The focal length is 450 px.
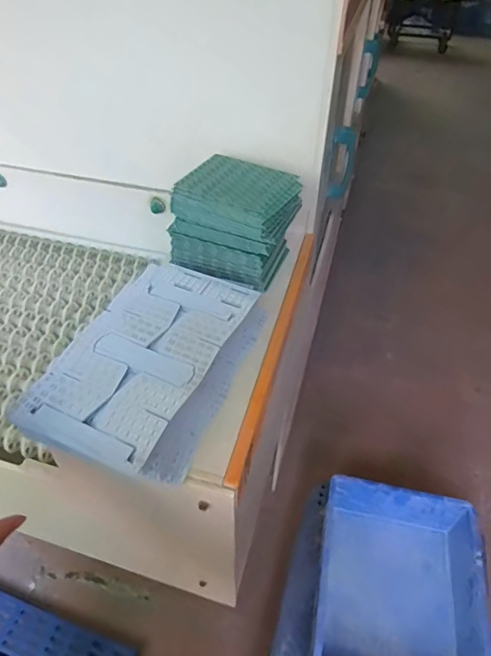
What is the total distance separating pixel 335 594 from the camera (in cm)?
112.4

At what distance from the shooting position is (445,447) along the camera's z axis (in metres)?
1.59

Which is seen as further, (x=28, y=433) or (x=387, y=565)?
(x=387, y=565)

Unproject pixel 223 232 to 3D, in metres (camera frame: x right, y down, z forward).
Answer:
(-0.026, -0.116, 0.544)

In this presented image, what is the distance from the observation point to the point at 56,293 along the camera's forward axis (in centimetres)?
75.6

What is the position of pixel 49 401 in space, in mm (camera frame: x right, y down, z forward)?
(-180, 68, 412)

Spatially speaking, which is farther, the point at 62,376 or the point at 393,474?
the point at 393,474

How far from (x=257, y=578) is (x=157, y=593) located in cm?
29.7

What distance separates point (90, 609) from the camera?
1303 millimetres

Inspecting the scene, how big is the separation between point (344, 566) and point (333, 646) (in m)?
0.17

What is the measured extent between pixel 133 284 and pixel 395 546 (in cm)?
103.9

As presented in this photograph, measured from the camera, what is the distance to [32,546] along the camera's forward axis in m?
1.35

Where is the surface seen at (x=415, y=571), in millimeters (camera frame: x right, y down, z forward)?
(430, 616, 1136)

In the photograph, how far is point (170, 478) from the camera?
40.9cm

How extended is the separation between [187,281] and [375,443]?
1305mm

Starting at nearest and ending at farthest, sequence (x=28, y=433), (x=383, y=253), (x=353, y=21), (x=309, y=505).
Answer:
(x=28, y=433)
(x=353, y=21)
(x=309, y=505)
(x=383, y=253)

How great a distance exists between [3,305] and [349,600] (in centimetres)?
104.6

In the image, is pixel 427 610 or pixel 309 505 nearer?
pixel 427 610

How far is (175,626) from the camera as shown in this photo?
126.3 centimetres

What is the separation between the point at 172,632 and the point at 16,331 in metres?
1.03

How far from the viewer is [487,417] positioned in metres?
1.70

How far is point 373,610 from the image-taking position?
1.11 meters

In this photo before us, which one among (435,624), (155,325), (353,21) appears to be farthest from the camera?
(435,624)
